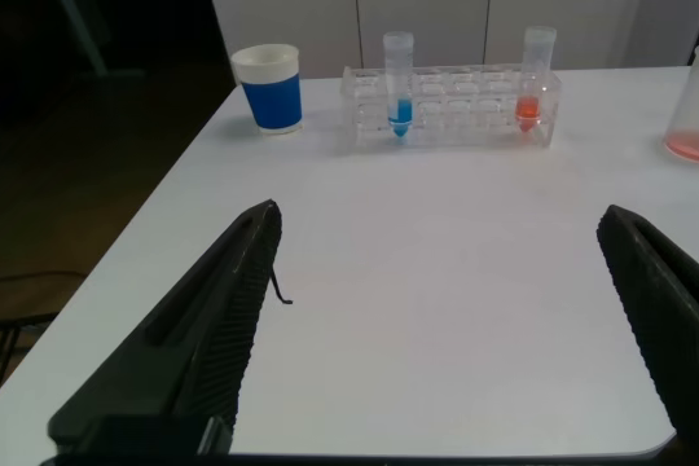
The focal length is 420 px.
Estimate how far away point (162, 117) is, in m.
2.321
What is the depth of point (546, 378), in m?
0.265
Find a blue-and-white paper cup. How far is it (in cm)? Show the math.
Position in the image: (266, 82)
Edges: (264, 44), (268, 132)
Size in pixels = √((268 - 264)² + (132 - 44)²) = 88 px
Real size ≈ 10.7 cm
Depth = focal length · real size / size in pixels = 420 · 10.7 / 88 = 51.1 cm
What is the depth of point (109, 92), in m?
2.613
